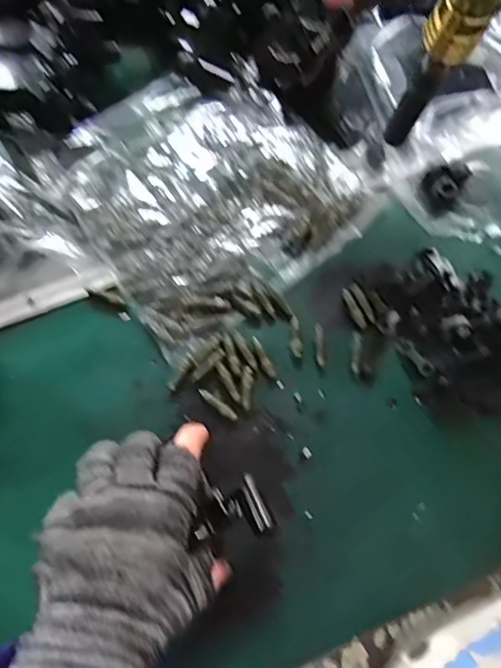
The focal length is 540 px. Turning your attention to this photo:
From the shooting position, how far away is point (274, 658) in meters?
0.313

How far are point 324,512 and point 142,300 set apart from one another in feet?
0.610

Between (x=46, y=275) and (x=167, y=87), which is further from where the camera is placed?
(x=167, y=87)

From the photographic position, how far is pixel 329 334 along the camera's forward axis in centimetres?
37.5

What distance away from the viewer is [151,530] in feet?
0.855

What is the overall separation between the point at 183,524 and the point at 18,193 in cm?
26.1

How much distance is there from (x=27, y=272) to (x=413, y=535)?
31.9 centimetres

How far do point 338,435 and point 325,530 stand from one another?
0.060m

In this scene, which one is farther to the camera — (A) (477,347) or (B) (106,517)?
(A) (477,347)

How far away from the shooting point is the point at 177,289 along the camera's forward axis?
368 millimetres

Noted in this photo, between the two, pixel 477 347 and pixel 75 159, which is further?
pixel 75 159

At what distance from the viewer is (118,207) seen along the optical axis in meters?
0.382

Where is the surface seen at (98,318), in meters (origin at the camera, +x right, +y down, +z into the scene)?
(-0.106, -0.011, 0.380)

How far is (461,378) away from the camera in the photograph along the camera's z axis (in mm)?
361

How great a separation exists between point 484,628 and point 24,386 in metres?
0.304

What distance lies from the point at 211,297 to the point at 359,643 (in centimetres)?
23.4

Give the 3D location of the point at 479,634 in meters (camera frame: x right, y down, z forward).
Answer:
(0.111, 0.145, 0.259)

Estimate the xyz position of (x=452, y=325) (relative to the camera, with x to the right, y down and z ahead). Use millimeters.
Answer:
(140, -6, 373)

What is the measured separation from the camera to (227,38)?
43.4 centimetres

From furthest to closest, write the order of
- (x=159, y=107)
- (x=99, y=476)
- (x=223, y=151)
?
(x=159, y=107) → (x=223, y=151) → (x=99, y=476)

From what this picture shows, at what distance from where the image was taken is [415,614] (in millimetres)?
321

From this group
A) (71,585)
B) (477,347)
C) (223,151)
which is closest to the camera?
(71,585)

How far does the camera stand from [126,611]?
23.4cm
